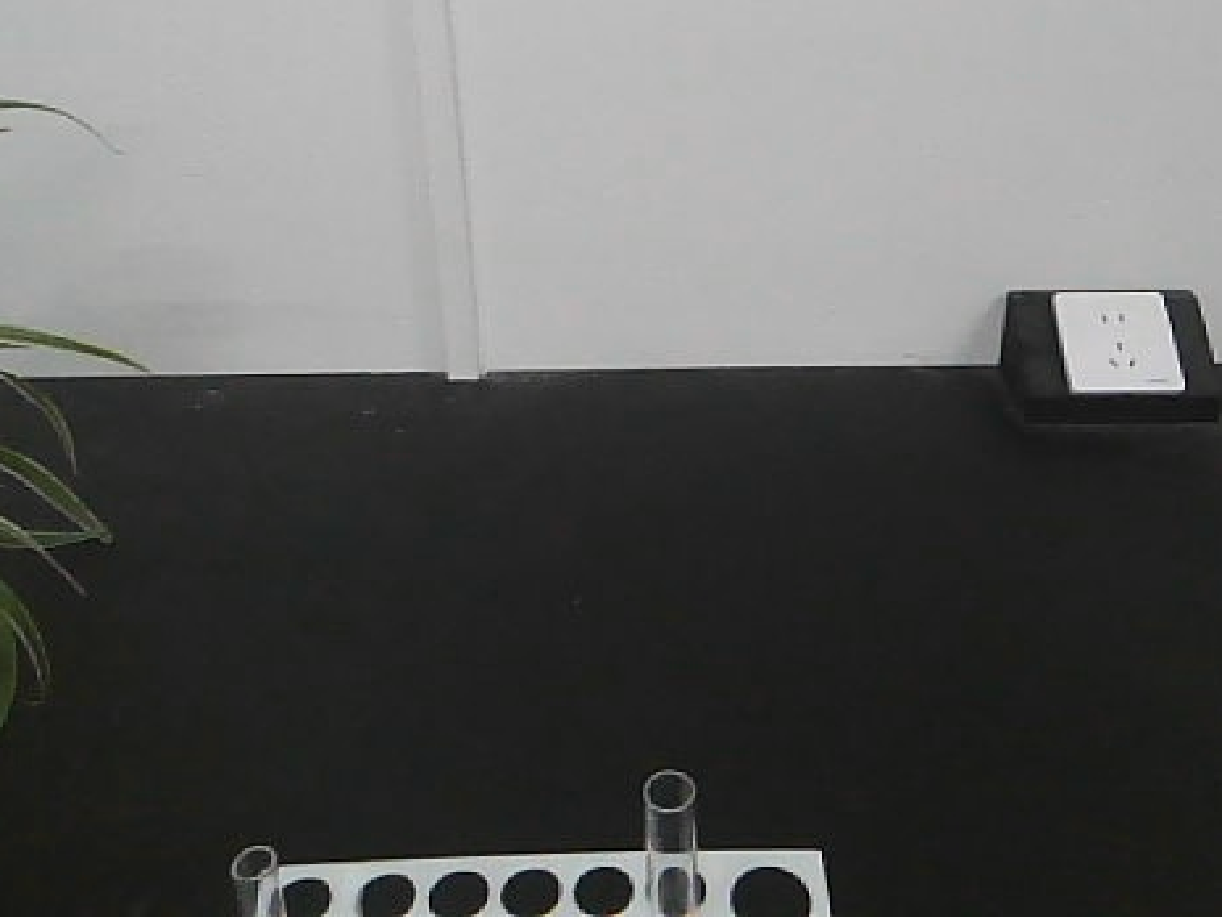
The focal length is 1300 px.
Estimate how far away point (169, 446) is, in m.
0.971
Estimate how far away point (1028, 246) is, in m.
1.010
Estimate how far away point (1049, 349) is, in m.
0.988
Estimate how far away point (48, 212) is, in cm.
99.6
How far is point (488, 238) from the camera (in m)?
1.003
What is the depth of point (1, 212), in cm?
99.2
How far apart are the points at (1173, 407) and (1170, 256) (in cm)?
12.7
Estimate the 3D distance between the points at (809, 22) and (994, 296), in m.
0.265
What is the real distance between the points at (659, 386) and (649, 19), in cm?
28.7
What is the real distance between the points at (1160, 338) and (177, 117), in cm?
76.2
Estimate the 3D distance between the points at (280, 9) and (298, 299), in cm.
23.0
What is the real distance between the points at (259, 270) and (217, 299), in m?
0.046
